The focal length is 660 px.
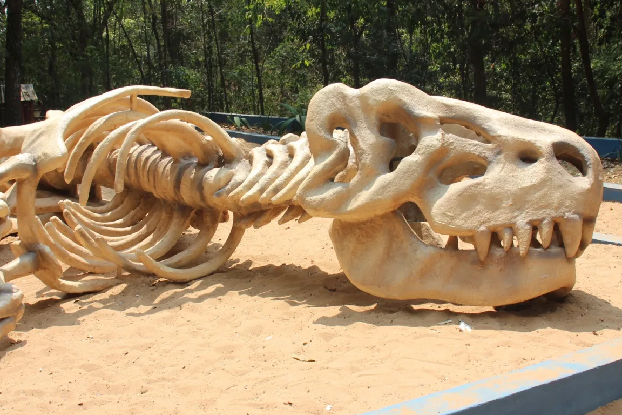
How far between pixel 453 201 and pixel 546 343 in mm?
817

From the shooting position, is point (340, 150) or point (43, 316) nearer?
point (340, 150)

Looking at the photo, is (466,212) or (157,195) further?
(157,195)

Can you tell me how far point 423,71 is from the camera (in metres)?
13.0

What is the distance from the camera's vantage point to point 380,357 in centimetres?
314

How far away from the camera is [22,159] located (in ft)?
14.2

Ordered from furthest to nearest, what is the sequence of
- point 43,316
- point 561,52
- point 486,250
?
point 561,52 > point 43,316 > point 486,250

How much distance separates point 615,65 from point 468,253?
34.8ft

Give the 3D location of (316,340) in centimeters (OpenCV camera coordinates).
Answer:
(3, 71, 355)

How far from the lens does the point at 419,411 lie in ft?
7.66

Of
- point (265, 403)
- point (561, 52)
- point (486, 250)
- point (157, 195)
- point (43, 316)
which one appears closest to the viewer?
point (265, 403)

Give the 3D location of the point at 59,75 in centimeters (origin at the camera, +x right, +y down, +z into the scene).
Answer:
(-598, -312, 1564)

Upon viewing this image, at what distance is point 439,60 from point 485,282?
10520mm

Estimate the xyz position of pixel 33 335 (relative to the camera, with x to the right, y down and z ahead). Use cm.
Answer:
(-177, 82, 423)

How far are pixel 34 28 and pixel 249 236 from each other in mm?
11475

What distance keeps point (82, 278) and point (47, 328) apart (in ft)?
3.46

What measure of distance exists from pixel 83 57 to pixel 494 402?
13927mm

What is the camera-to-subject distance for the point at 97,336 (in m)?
4.10

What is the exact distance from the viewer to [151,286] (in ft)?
16.5

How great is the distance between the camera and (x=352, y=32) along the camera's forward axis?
41.5 feet

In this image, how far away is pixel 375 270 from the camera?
147 inches

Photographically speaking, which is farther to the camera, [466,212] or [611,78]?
[611,78]

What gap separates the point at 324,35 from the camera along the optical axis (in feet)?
42.6
